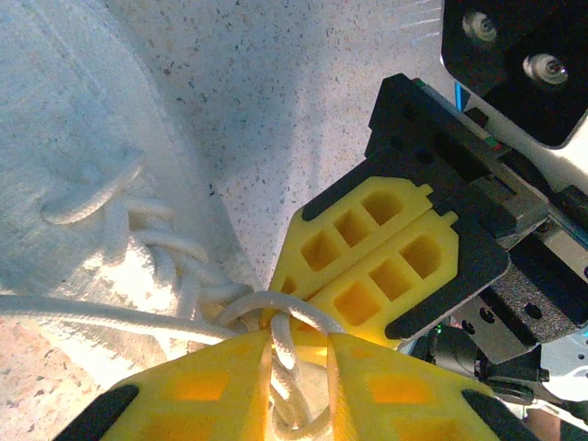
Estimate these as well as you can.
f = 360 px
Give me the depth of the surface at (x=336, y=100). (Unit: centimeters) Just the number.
26.8

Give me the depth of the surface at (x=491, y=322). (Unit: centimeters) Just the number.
13.4

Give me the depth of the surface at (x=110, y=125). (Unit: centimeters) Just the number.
10.1

